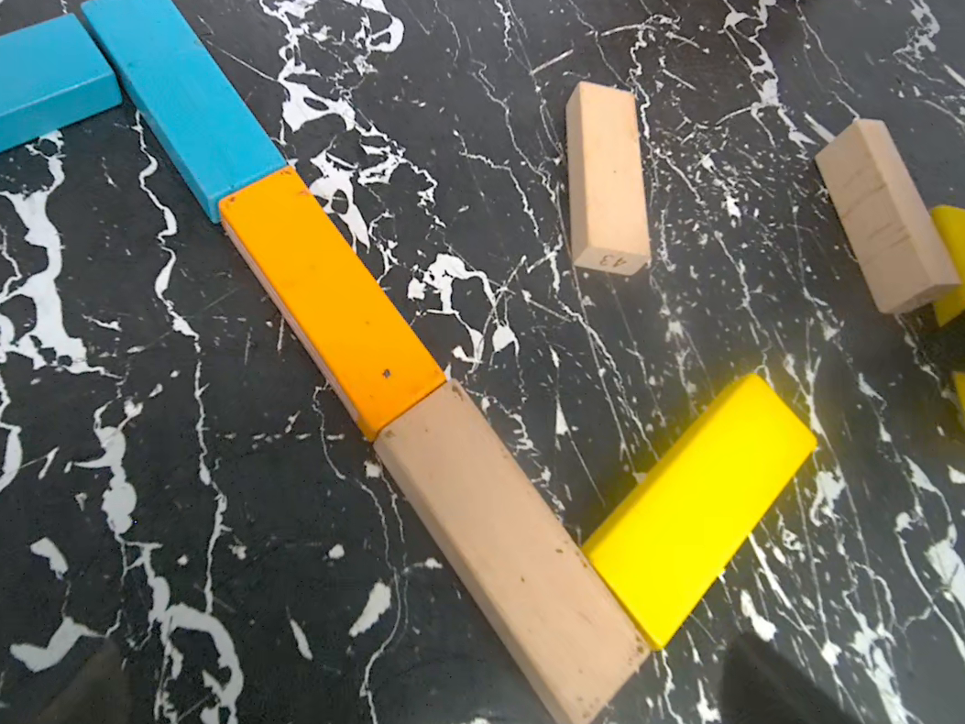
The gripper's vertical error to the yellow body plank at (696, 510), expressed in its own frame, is 4.3 centimetres down.
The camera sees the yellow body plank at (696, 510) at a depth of 18.5 centimetres.
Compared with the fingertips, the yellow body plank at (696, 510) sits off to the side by 8.1 centimetres to the right.
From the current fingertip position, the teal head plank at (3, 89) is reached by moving 13.6 centimetres to the left, 6.0 centimetres up and 14.7 centimetres forward.
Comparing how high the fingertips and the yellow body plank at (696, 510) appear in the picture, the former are lower.
